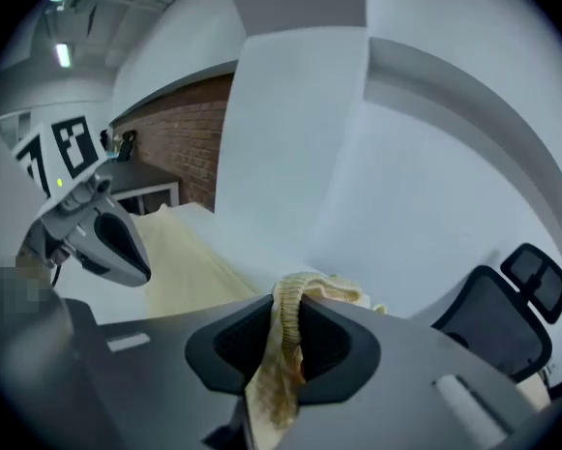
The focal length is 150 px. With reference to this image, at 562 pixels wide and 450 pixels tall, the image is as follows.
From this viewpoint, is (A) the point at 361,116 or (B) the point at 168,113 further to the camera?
(B) the point at 168,113

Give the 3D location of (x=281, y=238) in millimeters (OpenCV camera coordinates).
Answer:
(0, 44, 476)

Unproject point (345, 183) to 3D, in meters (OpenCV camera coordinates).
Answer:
(0.237, -0.153, 0.495)

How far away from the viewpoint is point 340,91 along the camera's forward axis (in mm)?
264

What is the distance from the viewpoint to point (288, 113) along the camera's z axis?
341 millimetres

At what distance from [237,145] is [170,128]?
1017mm

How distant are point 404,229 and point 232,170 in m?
0.671

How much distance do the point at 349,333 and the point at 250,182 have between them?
1.564 ft

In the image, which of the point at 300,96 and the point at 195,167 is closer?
the point at 300,96

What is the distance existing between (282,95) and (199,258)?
502 mm

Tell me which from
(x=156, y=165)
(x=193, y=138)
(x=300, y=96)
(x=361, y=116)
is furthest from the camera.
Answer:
(x=156, y=165)

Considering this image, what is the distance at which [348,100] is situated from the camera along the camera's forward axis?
0.264m

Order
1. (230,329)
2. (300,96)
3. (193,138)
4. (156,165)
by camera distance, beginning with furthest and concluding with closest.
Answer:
(156,165) > (193,138) > (300,96) > (230,329)

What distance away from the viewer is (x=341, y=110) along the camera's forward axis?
281 millimetres

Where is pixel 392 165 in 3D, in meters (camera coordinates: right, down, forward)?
(0.379, -0.202, 0.403)

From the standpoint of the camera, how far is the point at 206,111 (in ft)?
2.299

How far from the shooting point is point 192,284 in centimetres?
28.4

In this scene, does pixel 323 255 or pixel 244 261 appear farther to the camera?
pixel 323 255

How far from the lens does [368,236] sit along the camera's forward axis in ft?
1.699

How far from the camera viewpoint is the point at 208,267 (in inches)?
13.35

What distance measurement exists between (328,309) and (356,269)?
606mm

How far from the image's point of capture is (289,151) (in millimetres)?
375

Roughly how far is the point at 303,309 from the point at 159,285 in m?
0.329
